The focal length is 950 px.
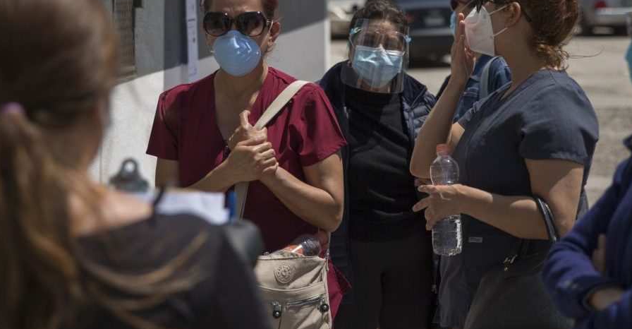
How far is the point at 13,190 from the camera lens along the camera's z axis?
142 cm

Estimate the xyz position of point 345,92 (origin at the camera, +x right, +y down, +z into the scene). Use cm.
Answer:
(12, -29, 388)

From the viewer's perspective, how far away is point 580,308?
2.01 meters

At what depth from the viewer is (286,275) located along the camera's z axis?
10.1 ft

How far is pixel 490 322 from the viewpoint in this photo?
2806 mm

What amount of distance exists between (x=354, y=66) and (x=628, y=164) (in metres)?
1.81

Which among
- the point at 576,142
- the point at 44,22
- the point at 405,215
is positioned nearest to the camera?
the point at 44,22

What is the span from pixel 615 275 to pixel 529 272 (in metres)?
0.88

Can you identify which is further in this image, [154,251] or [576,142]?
[576,142]

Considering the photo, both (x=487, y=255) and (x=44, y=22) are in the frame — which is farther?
(x=487, y=255)

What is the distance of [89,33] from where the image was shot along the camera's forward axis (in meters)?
1.46

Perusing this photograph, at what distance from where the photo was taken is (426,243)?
3.81m

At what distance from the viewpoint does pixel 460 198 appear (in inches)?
114

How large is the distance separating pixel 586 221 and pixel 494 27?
3.73ft

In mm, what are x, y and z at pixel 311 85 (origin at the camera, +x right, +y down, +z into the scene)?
(-15, -271, 3261)

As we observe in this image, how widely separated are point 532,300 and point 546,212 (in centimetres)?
27

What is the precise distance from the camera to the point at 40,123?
1.44m

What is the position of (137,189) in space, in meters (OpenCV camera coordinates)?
(-0.32, 0.05, 1.73)

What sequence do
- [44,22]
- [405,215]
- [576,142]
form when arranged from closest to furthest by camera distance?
[44,22]
[576,142]
[405,215]

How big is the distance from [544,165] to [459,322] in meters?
0.66

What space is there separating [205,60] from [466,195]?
391 cm

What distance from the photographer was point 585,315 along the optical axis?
78.9 inches
